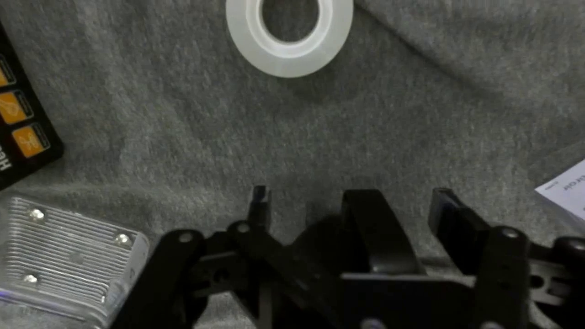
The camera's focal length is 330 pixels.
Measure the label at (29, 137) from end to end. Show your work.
True size ≈ 1.4 cm
Opposite edges: (24, 127), (38, 153)
Apparent size = √((38 - 24)² + (153 - 127)²) = 30 px
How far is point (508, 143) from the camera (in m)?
0.190
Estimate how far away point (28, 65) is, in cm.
17.4
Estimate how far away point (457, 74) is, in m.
0.175
